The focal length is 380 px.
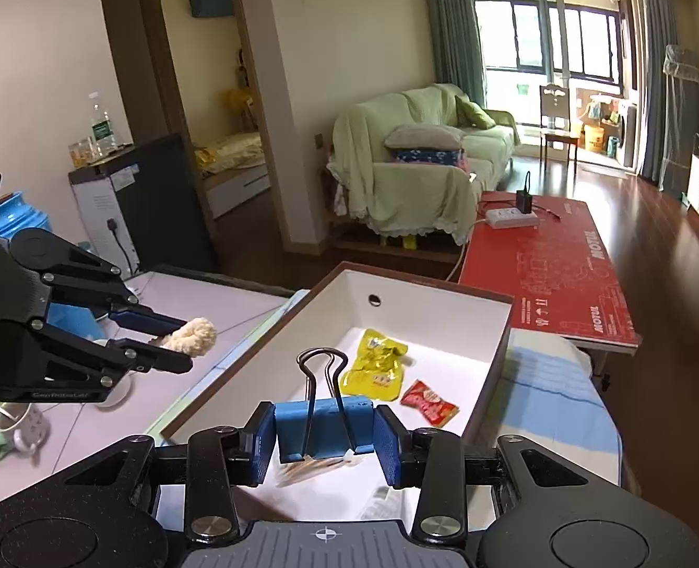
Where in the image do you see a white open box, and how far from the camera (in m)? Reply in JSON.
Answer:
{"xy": [436, 293], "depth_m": 0.501}

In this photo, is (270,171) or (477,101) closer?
(270,171)

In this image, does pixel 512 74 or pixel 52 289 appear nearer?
pixel 52 289

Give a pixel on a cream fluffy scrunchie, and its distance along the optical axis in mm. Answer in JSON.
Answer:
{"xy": [190, 335], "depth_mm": 227}

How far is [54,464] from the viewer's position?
411 mm

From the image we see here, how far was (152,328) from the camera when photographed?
0.222 meters

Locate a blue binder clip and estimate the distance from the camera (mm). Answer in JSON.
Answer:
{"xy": [323, 428], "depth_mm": 119}

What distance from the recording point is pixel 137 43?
2.065 meters

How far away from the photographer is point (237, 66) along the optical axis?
4.118m

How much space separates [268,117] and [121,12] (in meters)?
1.417

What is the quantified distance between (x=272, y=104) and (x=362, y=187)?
731 millimetres

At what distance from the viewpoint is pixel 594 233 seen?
39.22 inches

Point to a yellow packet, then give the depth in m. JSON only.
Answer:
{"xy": [375, 363], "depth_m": 0.516}

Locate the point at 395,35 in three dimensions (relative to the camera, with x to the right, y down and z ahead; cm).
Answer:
(42.6, -214.8, 285.7)

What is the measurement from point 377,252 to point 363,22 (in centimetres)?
177.9

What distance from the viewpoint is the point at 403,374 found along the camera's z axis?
0.512 m

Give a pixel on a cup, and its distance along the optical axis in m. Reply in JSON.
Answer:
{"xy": [26, 426], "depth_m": 0.415}

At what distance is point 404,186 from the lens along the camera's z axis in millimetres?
2099

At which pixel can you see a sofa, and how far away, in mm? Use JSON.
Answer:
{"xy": [409, 167], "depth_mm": 2034}

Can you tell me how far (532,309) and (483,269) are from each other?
0.577 feet

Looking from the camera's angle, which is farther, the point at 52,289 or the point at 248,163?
the point at 248,163

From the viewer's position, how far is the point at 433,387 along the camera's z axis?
1.588 feet

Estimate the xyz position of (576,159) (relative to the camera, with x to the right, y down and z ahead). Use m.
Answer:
(2.494, -1.412, 3.617)
